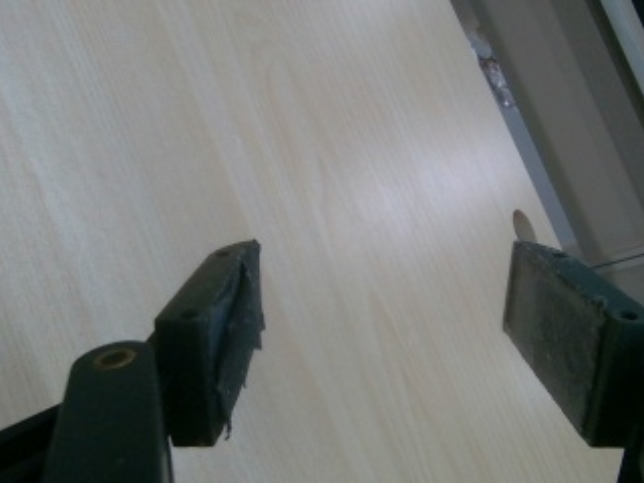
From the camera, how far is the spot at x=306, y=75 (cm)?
29.0
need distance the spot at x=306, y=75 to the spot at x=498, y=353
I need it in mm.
255
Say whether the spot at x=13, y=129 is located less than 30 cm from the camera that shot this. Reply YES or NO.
YES.
